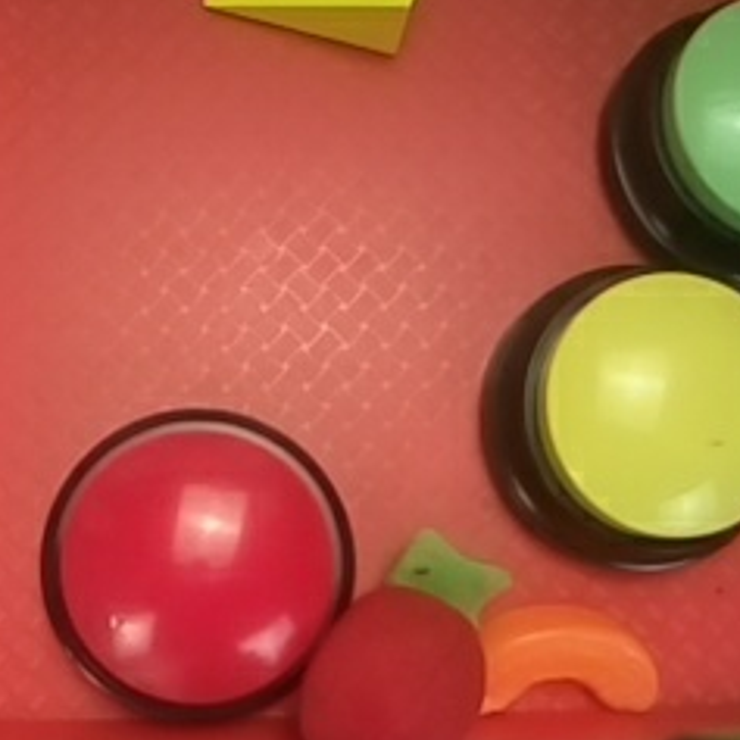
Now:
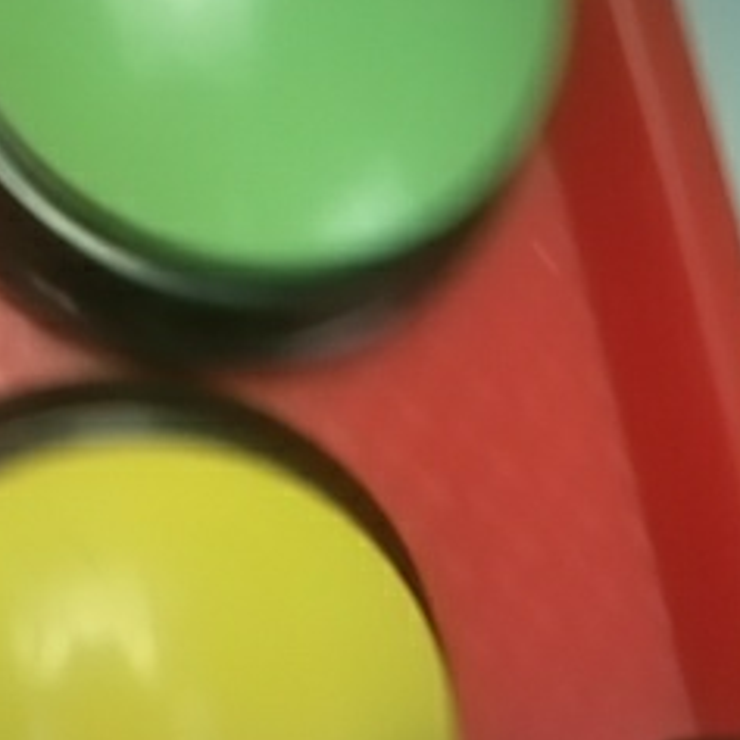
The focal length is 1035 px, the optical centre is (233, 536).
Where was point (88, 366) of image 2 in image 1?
[649, 276]
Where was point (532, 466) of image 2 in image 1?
out of view
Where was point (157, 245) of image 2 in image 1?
[724, 214]
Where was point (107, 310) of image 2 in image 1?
[680, 244]
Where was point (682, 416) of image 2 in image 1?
out of view
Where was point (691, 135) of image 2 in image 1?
out of view
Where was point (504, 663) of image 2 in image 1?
out of view
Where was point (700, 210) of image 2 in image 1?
out of view
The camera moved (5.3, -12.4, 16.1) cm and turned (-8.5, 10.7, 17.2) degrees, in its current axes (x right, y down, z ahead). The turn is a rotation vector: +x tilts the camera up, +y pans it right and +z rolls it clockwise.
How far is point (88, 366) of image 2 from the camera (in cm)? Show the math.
In image 1: (649, 276)
Lens distortion: small
Without the rotation = (649, 276) rotated by (8.5, -10.7, -17.2) degrees = (340, 38)
Parallax in y = 38 - 366 = -328 px
Pixels from centre = 38 - 536 = -498 px
Depth = (focal length * move down - pixels from centre * move ahead) / parallax = (1035 * (-12.4) - (-498) * 16.1) / (-328) = (-12834 - (-8017.8)) / (-328) = -4816.2 / (-328) = 14.7 cm
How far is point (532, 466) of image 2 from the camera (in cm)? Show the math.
In image 1: out of view, so can't triangulate
Depth by eye ~ 15.2 cm
